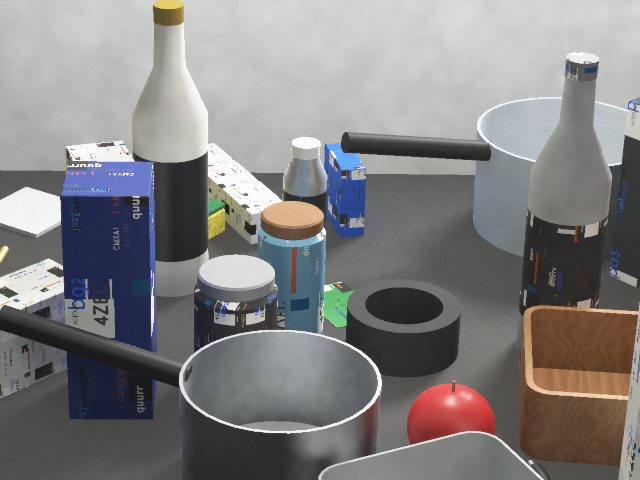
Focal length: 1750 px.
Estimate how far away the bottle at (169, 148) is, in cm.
175.0
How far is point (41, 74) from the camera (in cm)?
226.2
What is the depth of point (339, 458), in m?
1.423
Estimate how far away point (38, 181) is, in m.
2.046
